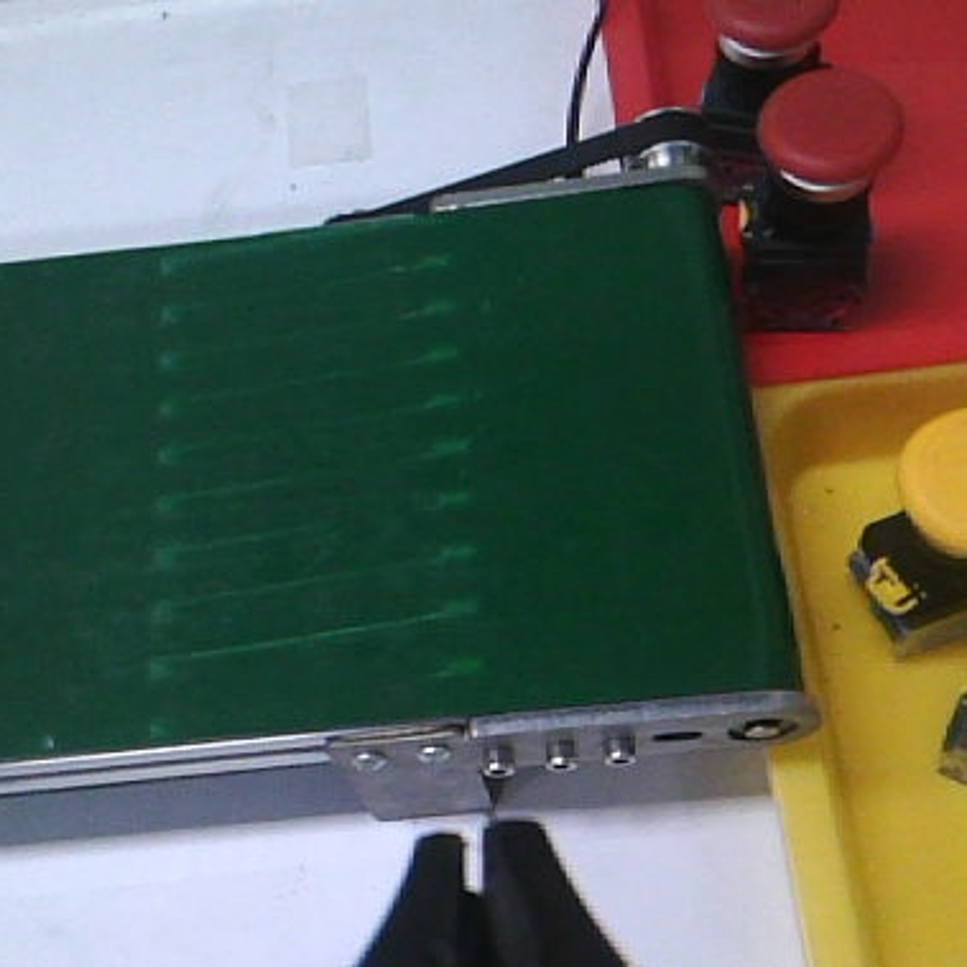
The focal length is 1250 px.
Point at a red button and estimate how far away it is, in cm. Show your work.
Position in the image: (830, 126)
Edges: (759, 127), (901, 127)
Apparent size = 901 - 759 = 142 px
Real size ≈ 3.7 cm
Depth = focal length · real size / apparent size = 1250 · 3.7 / 142 = 32.6 cm
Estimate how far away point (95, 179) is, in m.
0.460
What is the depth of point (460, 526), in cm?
31.0
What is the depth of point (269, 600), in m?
0.306
